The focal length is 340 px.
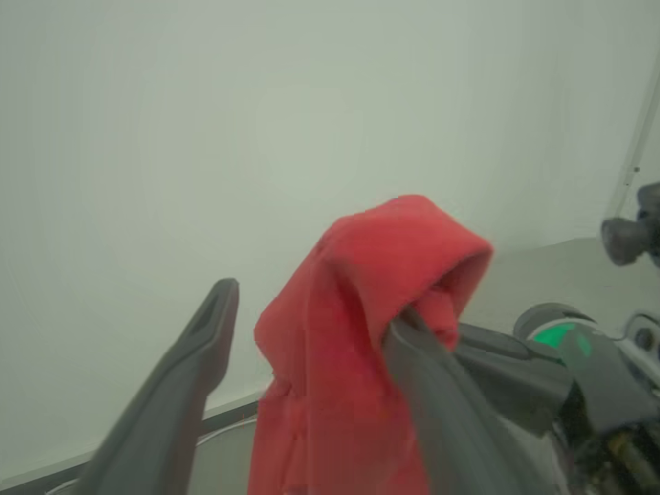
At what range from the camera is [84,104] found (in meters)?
0.42

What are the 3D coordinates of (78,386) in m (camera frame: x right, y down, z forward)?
(-0.433, 0.238, 0.531)

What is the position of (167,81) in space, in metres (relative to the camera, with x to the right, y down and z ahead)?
(-0.230, -0.236, 0.465)

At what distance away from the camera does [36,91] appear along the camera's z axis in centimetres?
38.6

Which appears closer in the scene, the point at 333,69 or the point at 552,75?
the point at 333,69

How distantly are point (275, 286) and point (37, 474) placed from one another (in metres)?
0.55

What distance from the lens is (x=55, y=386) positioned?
50.9 centimetres

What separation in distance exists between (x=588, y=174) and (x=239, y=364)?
1201mm

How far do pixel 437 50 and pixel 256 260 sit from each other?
1.842ft

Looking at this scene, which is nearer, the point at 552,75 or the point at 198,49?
the point at 198,49

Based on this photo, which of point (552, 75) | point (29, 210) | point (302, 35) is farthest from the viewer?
point (552, 75)

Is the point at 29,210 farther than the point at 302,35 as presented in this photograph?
No

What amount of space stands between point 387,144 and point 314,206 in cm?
21.0

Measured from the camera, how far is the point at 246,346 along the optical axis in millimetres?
684

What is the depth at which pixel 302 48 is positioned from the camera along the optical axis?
21.94 inches

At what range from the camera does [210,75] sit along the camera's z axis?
49.5 centimetres

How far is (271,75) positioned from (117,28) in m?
0.22

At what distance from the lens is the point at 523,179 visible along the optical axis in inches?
42.30

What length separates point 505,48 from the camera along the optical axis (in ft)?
2.61

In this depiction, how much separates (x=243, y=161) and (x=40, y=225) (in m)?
0.31

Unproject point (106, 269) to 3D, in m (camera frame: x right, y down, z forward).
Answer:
(-0.350, 0.034, 0.500)

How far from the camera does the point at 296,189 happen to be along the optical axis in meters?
0.65

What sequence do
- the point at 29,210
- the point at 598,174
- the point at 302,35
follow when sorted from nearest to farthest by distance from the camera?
the point at 29,210, the point at 302,35, the point at 598,174
